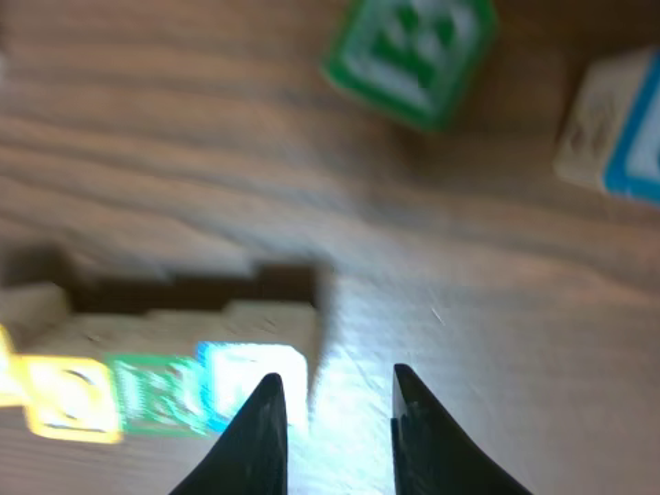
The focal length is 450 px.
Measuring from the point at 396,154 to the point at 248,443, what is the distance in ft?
0.315

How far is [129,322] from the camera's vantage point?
153 mm

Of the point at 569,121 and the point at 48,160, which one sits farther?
the point at 48,160

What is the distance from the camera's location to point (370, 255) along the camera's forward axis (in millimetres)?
146

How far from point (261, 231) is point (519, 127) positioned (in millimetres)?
85

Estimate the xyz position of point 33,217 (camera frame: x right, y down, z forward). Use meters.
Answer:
(-0.106, -0.011, 0.157)

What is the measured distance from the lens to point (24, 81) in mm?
144

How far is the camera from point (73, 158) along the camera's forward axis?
0.488 ft

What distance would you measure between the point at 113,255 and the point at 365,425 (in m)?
0.109

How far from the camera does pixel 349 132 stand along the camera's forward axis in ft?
0.445

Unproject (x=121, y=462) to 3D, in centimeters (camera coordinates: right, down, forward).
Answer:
(-8.6, 8.9, 18.3)

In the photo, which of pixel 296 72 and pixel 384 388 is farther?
pixel 384 388

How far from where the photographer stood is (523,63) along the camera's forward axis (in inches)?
4.92

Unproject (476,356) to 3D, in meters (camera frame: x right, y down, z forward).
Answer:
(0.049, 0.037, 0.151)

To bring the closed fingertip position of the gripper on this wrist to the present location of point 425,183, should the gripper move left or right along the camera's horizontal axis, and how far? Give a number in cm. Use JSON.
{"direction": "right", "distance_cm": 3.0}

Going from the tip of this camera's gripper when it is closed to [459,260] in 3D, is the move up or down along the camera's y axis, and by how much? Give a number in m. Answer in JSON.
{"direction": "up", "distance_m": 0.030}

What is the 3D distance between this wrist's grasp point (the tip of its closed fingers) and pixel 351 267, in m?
0.060

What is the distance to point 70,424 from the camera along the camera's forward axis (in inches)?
5.55

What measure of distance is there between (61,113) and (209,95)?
5.2cm

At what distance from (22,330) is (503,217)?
157 millimetres

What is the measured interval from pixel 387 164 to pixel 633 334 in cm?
9.6

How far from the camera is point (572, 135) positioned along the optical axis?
0.124 meters

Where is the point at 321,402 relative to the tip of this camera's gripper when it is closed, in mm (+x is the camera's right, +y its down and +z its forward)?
(-2, 22, 68)

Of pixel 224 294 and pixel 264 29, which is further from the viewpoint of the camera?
pixel 224 294

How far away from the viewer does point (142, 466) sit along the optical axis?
0.182 m
